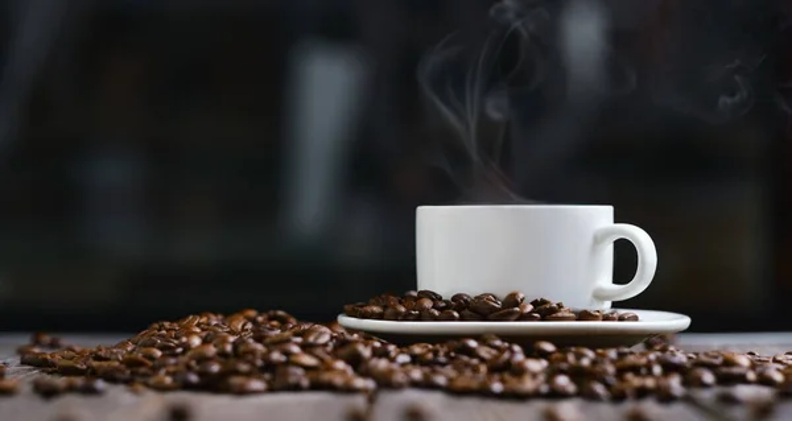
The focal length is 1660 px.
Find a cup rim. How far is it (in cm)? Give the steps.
Pixel: (514, 207)
Opposite edges: (416, 207), (611, 205)
Span in the image = sqrt((611 - 416)**2 + (207 - 205)**2) = 195 px
Physical span ~ 8.5 cm
Depth = focal length * physical span / span in the image = 1660 * 8.5 / 195 = 72.4 cm
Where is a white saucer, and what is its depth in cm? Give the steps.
Pixel: (528, 330)
Opposite edges: (341, 325), (689, 325)
Span in the image = 689 - 341 = 348 px
Physical span ~ 13.9 cm
Depth = focal length * physical span / span in the image = 1660 * 13.9 / 348 = 66.3 cm
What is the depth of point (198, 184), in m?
0.940
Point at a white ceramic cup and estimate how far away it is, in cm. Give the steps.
Pixel: (529, 252)
Opposite edges: (416, 244), (656, 263)
Span in the image = sqrt((656 - 416)**2 + (263 - 244)**2) = 241 px
Physical span ~ 10.3 cm
Depth = focal length * physical span / span in the image = 1660 * 10.3 / 241 = 70.9 cm
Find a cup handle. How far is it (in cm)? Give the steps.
Pixel: (642, 260)
Opposite edges: (626, 298), (627, 225)
Span in the image = sqrt((627 - 626)**2 + (298 - 225)**2) = 73 px
Physical span ~ 3.2 cm
Depth = focal length * physical span / span in the image = 1660 * 3.2 / 73 = 72.8 cm
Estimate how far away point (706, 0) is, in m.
0.940
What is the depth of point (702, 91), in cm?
94.4
